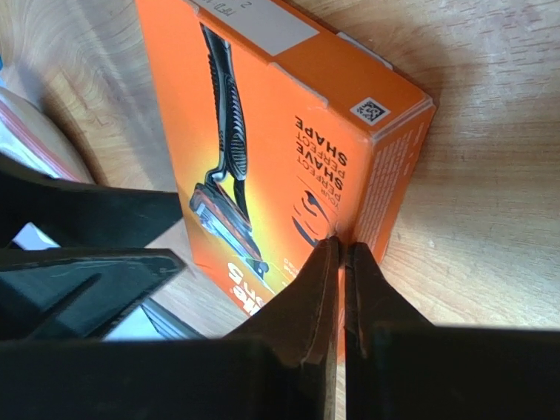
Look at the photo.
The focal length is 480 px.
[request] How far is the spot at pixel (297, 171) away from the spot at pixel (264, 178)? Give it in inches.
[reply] Just about 0.8 inches.
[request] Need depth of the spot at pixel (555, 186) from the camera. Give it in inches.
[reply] 4.0 inches, roughly.
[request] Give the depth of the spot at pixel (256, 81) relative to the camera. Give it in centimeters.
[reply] 12.8 centimeters, roughly.
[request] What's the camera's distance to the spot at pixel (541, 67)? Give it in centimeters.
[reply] The camera is 9.0 centimeters from the spot at pixel (541, 67).
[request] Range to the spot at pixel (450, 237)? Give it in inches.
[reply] 5.5 inches.
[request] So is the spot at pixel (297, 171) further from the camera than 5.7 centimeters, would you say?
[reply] yep
